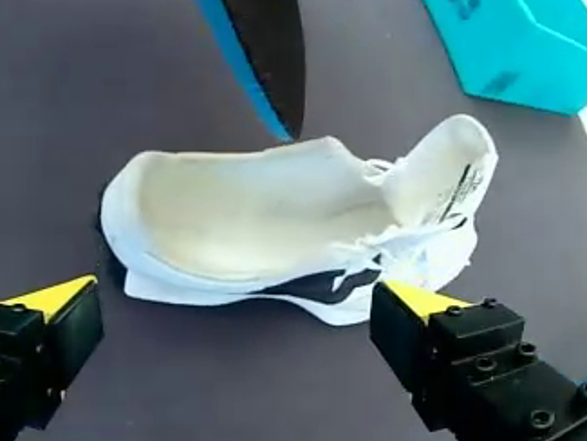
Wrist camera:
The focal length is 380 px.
Is the shoe seen at 270,215 further back in the scene than the surface at 102,29? (yes/no) No
I'd like the distance from the camera to the surface at 94,219. Roughly is fine. Reply in plain English. The estimated depth of the surface at 94,219 from the camera is 26cm.
which is nearer, the surface at 123,69 or the surface at 448,158
Reply in plain English. In the depth comparison of the surface at 123,69 and the surface at 448,158, the closer one is the surface at 448,158.
Along the viewing direction, how far away is the surface at 257,192? Roughly is fine. Reply in plain English. In this image, the depth of the surface at 257,192 is roughly 23cm.
Judging from the image, how far is the surface at 102,29 from the shoe seen at 270,215? Roughly is fine. Reply in plain English. The shoe seen at 270,215 lies at a distance from the surface at 102,29 of about 26cm.
The surface at 141,299 closer than 39cm to the lens? (yes/no) Yes
What depth does the camera see the surface at 129,391 at? Roughly is fine. Reply in plain English. In camera coordinates, the surface at 129,391 has a depth of 24cm.
